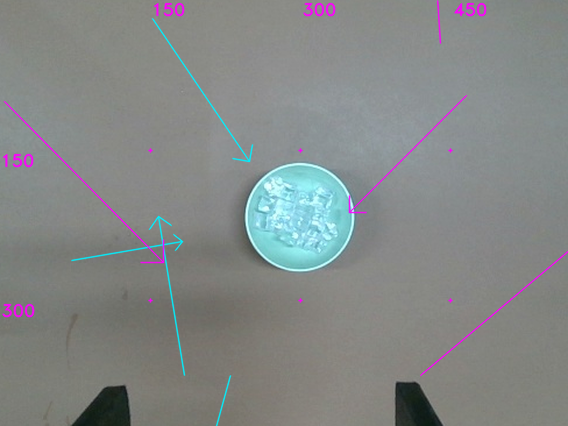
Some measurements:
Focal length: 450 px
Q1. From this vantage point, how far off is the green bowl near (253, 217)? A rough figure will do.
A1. Close to 58cm.

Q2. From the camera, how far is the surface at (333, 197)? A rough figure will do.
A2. Close to 58cm.

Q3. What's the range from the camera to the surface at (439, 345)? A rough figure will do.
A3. It's about 63cm away.

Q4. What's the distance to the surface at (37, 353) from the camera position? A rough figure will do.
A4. Approximately 62cm.

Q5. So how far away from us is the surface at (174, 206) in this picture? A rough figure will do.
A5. Estimated at 61cm.

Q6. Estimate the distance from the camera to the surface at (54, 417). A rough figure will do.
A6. It's about 63cm away.

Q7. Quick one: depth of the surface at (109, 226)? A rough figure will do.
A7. It's about 61cm away.

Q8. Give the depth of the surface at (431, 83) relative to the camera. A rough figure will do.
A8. Looks like 60cm.

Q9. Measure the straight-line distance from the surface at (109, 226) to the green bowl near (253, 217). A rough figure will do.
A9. 20cm or so.

